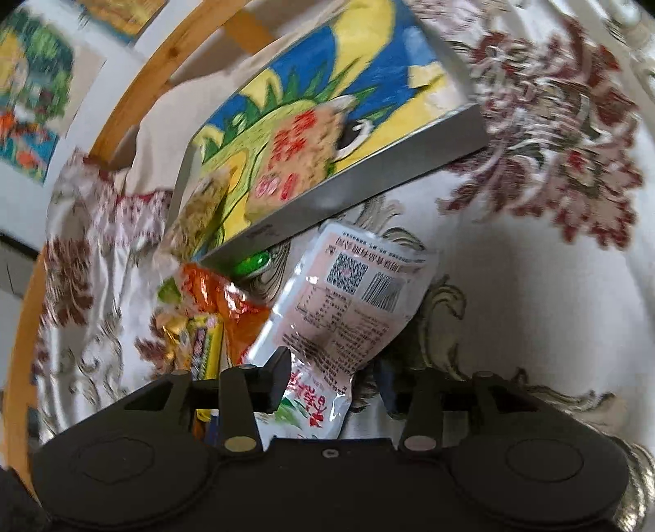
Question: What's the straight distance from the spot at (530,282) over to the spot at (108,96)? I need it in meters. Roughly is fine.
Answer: Just about 0.73 m.

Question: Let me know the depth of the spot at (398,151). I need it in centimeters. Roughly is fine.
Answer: The camera is 15 cm from the spot at (398,151).

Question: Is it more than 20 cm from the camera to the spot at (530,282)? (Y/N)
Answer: N.

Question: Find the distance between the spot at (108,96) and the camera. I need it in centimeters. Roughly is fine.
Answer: 42 cm from the camera.

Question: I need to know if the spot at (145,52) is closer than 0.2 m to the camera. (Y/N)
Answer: N.

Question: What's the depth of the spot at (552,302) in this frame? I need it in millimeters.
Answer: 99 mm.

